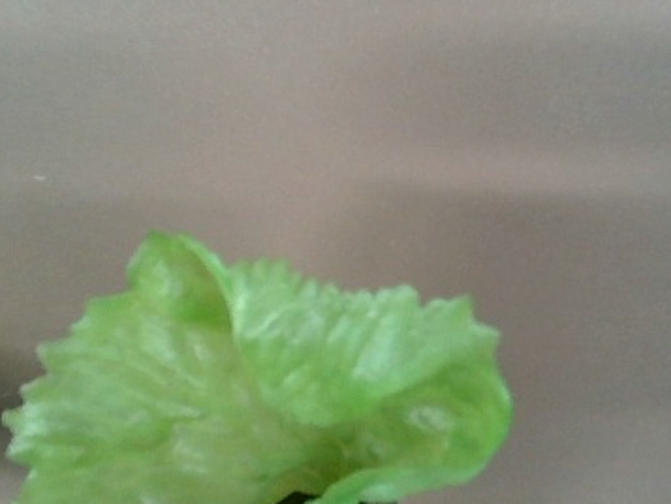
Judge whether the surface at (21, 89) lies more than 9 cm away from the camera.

Yes.

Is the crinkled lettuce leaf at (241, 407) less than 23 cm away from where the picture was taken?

Yes.

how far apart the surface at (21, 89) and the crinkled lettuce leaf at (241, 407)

11.8 cm.

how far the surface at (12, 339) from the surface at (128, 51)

10.0 cm.

